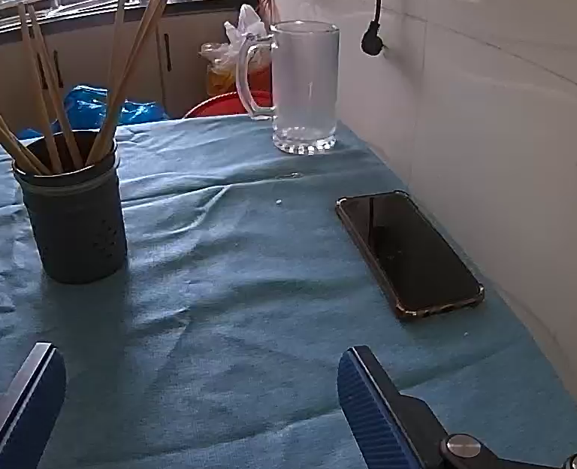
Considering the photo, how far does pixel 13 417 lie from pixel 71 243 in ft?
0.887

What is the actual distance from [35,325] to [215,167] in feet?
0.930

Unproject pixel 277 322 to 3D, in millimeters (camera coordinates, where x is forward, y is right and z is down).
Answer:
(326, -7, 63)

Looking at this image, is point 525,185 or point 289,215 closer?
point 289,215

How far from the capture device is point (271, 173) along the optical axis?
0.508 m

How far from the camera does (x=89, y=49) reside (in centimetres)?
130.6

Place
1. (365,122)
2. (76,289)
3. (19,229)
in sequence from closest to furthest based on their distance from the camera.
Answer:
(76,289) < (19,229) < (365,122)

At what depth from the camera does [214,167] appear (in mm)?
515

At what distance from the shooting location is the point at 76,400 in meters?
0.252

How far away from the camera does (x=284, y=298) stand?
34.6cm

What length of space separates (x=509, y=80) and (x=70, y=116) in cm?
89.0

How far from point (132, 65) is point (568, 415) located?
40.6cm

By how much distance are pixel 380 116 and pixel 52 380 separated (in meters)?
0.769

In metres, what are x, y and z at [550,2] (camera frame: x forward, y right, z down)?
(0.374, 0.280, -0.228)

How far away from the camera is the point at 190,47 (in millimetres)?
1408

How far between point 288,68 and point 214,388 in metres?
0.374

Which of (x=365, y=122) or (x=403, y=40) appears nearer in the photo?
(x=403, y=40)

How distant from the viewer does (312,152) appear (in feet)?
1.822

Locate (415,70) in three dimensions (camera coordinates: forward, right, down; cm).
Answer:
(65.1, 20.0, -24.3)

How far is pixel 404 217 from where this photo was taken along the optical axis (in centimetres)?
43.1

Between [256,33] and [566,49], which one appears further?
[256,33]

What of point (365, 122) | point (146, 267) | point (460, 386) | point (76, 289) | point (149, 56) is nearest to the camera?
point (460, 386)

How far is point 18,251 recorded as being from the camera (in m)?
0.368
